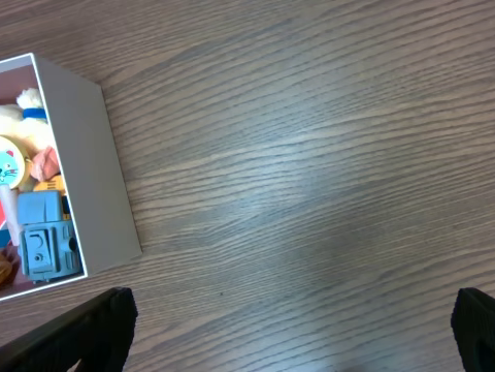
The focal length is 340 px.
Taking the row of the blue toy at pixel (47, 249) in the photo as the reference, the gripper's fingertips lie below it.
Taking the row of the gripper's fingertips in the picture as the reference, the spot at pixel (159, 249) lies above it.
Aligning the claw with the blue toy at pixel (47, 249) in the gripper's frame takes 21.3 centimetres left and 10.2 centimetres down.
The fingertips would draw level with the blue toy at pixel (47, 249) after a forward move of 16.9 centimetres.
